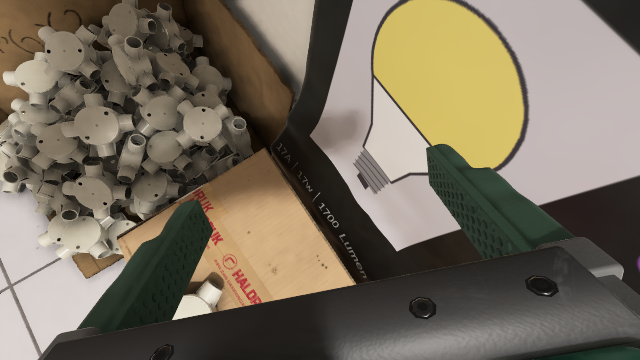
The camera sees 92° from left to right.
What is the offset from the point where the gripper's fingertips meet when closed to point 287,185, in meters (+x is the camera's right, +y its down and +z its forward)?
(-0.048, 0.003, 0.336)

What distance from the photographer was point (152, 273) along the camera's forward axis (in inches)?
4.26

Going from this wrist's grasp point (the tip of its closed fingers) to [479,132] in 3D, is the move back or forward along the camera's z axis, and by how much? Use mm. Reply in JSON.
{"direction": "forward", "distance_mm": 70}

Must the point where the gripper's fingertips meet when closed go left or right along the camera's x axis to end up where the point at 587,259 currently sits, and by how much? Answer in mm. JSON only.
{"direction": "right", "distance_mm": 63}

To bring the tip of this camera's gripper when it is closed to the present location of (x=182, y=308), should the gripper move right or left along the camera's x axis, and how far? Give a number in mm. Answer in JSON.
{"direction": "left", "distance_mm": 170}

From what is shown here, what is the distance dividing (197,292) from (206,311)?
31 mm

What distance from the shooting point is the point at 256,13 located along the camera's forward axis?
0.476 m

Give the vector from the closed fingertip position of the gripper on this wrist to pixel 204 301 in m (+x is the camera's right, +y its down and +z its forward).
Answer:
(-0.144, 0.150, 0.245)

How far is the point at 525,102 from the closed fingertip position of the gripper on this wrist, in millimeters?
136

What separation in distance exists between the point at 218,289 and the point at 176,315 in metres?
0.056

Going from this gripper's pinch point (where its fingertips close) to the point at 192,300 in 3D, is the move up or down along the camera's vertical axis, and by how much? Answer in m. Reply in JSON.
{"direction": "down", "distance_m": 0.148}

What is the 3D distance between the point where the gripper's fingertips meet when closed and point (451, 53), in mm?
139

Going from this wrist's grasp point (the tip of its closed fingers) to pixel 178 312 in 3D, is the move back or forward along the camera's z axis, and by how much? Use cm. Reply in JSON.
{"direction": "forward", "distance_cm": 23.7}

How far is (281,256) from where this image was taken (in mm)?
455

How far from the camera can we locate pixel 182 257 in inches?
5.00

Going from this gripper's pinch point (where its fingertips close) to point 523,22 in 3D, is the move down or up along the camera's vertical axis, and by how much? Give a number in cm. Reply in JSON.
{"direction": "up", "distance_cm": 8.6}

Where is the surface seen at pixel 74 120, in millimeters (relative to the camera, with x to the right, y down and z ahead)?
(-398, -97, 505)

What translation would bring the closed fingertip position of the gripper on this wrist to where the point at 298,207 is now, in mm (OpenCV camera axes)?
(-30, 37, 327)

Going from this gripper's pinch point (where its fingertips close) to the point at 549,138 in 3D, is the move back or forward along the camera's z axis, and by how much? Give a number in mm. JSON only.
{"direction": "forward", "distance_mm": 29}

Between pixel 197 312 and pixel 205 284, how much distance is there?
3.4cm
